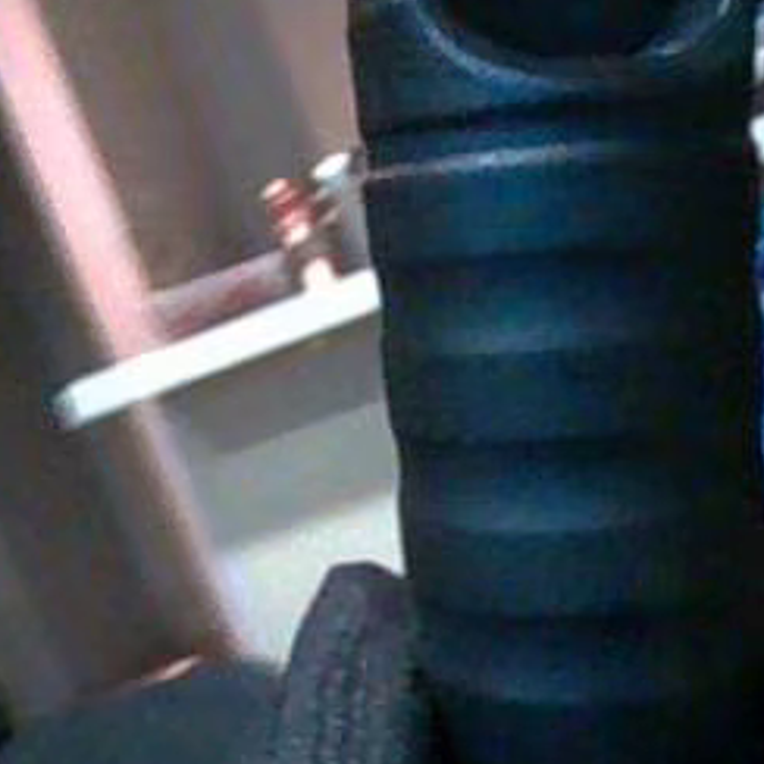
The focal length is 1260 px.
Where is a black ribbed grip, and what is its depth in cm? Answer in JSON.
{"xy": [549, 82], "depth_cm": 6.7}
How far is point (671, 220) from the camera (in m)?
0.070
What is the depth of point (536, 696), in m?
0.076
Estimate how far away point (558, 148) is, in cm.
6.7
